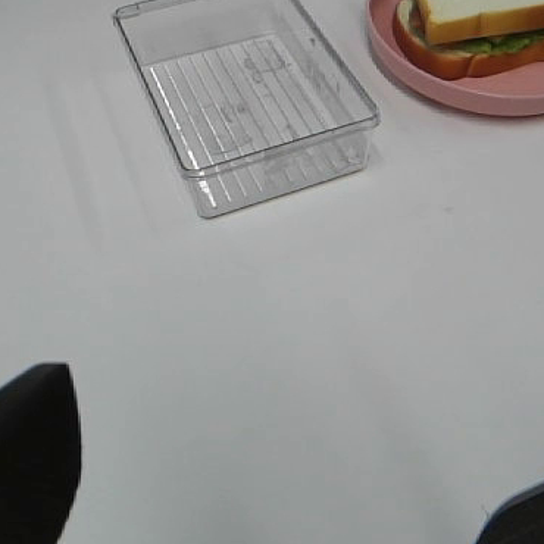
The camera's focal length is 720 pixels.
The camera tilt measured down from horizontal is 53°.
